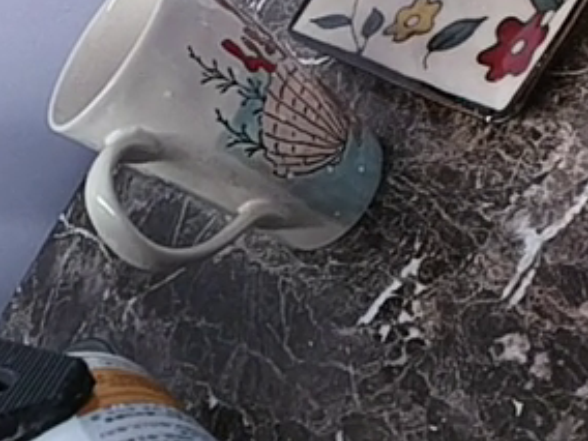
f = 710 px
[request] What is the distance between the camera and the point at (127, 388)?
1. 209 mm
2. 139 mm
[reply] 2.
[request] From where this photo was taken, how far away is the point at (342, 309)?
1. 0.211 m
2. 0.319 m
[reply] 2.
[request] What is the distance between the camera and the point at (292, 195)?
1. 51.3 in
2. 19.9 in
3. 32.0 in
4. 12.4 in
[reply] 4.
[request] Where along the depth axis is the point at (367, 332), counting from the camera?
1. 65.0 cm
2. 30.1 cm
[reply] 2.
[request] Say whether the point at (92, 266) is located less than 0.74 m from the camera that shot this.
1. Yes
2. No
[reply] 1.
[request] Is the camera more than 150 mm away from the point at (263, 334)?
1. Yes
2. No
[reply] 1.
